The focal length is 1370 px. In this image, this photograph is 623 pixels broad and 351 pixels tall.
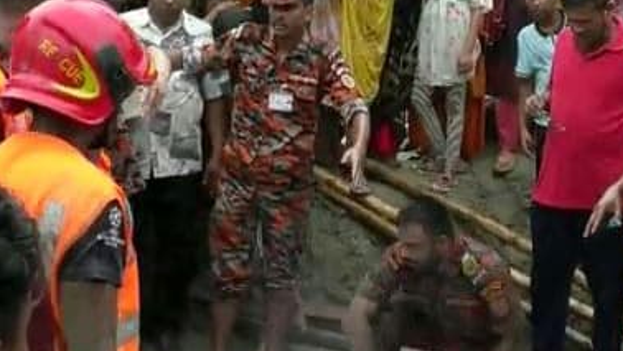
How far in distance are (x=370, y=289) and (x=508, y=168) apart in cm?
217

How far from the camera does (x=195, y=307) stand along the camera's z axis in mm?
6821

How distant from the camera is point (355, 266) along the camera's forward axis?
729cm

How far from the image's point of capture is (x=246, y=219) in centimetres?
616

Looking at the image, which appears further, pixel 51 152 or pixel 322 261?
pixel 322 261

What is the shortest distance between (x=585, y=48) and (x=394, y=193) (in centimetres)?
206

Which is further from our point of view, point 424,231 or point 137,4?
point 137,4

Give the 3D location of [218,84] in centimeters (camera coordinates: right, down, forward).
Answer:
(-42, -42, 630)

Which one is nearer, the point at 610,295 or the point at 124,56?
the point at 124,56

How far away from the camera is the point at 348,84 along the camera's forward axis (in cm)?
601

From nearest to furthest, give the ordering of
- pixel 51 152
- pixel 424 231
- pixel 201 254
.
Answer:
pixel 51 152 < pixel 424 231 < pixel 201 254

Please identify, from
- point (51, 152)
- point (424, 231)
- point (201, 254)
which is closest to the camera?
point (51, 152)

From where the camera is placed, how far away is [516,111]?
305 inches

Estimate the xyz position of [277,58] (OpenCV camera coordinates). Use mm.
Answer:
(-147, -512, 6003)

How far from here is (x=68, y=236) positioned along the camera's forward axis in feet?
8.16

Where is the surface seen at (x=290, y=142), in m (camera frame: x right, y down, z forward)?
(-0.09, -0.15, 6.06)

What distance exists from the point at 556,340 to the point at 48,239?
3.80 metres

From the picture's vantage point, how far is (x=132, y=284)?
2771 millimetres

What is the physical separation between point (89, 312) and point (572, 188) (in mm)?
3545

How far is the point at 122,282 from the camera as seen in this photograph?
260cm

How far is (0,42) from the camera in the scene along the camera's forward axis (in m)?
4.19

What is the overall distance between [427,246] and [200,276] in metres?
1.56

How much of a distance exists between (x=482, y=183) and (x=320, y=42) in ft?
6.28
